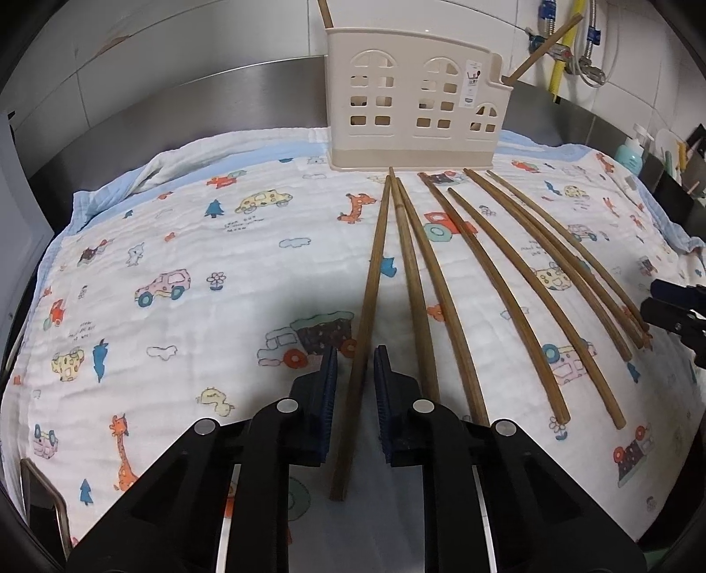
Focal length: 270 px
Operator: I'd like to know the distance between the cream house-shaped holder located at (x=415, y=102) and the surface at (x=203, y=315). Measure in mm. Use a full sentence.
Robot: The direct distance between the cream house-shaped holder located at (x=415, y=102) and the surface at (x=203, y=315) works out to 239 millimeters.
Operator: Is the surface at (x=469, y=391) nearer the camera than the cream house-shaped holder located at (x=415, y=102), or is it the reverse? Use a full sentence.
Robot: Weighing the surface at (x=469, y=391) against the cream house-shaped holder located at (x=415, y=102) for camera distance, the nearer is the surface at (x=469, y=391).
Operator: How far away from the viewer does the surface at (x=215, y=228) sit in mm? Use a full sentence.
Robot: Looking through the camera, the surface at (x=215, y=228) is about 195 millimeters away.
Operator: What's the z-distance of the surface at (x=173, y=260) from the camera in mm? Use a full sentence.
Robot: Seen from the camera, the surface at (x=173, y=260) lies at a depth of 172 millimeters.
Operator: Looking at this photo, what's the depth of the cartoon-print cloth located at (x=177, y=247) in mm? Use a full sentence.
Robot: The depth of the cartoon-print cloth located at (x=177, y=247) is 181 millimeters.
